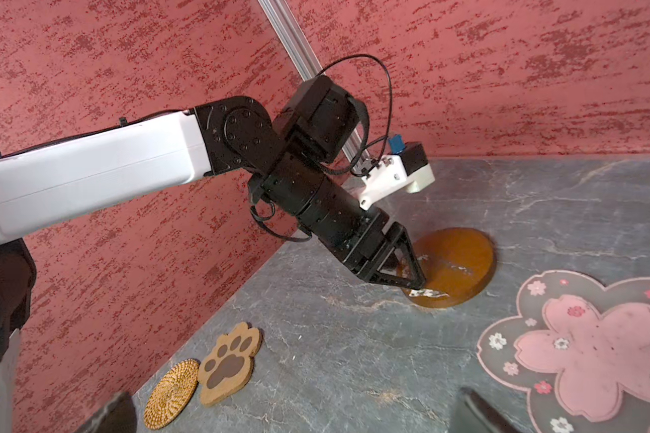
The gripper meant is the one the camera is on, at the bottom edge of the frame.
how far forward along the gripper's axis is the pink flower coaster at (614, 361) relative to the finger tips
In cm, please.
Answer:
11.0
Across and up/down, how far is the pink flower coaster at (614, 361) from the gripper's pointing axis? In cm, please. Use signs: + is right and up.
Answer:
[23.7, -10.9]
